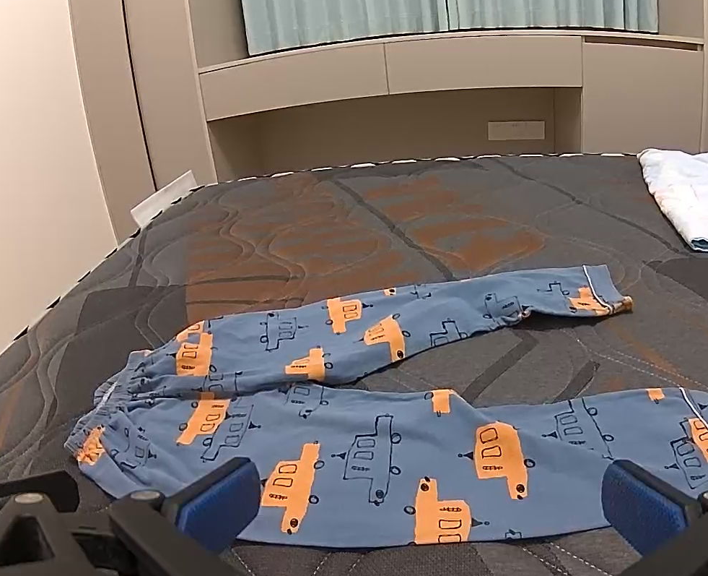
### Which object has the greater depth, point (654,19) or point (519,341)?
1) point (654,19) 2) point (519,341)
1

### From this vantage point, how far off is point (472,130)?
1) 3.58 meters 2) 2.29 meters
2

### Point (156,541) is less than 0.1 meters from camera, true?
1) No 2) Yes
2

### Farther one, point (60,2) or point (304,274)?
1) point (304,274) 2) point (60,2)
2

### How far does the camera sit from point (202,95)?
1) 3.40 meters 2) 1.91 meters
2

